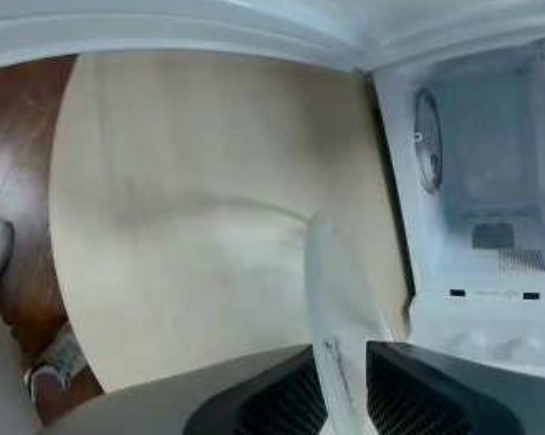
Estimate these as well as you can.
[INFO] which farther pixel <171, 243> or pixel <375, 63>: pixel <375, 63>
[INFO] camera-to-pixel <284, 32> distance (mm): 139
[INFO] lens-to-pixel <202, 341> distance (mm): 143
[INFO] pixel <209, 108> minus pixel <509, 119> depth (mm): -157
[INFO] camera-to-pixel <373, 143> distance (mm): 296
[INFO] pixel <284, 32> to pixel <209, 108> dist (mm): 66
